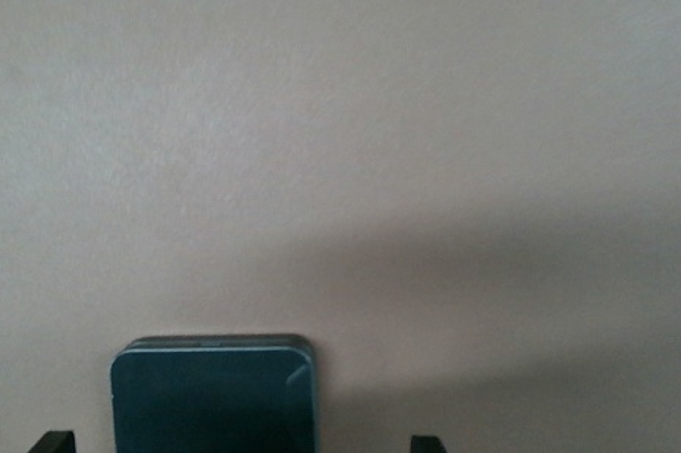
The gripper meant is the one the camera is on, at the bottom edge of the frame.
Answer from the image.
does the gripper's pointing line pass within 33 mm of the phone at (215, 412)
yes

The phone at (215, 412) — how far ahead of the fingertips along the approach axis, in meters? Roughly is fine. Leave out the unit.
0.04

